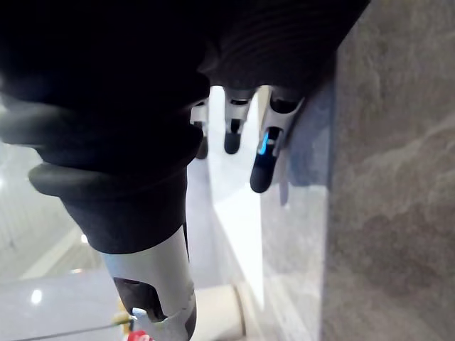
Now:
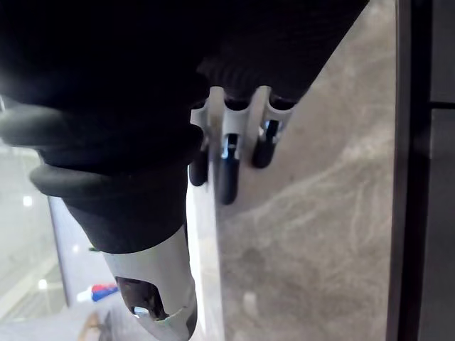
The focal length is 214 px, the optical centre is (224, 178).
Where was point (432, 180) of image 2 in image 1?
out of view
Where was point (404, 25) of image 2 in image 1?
out of view
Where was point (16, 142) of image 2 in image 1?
on the gripper
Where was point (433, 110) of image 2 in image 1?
out of view
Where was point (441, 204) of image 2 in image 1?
out of view
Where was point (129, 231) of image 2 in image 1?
on the gripper
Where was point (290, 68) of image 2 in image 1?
on the gripper
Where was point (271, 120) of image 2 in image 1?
moved
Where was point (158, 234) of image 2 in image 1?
on the gripper
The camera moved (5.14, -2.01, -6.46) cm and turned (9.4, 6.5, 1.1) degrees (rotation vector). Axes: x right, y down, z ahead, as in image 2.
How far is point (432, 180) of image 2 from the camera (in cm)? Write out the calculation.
Match in image 1: out of view, so can't triangulate
Depth ≈ 26.9 cm
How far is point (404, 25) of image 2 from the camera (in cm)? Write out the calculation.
Match in image 1: out of view, so can't triangulate
Depth ≈ 24.0 cm
